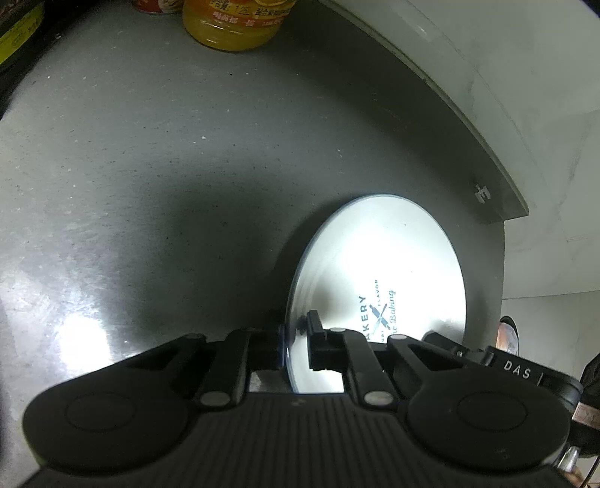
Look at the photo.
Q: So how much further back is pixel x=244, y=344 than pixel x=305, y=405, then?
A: Just about 3.3 centimetres.
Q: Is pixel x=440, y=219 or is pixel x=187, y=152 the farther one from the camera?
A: That's pixel x=440, y=219.
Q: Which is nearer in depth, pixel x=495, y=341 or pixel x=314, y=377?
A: I'd say pixel x=314, y=377.
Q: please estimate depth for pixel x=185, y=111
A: It's roughly 14.8 centimetres from the lens.
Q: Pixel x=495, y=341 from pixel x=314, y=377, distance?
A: They're about 30.8 centimetres apart.
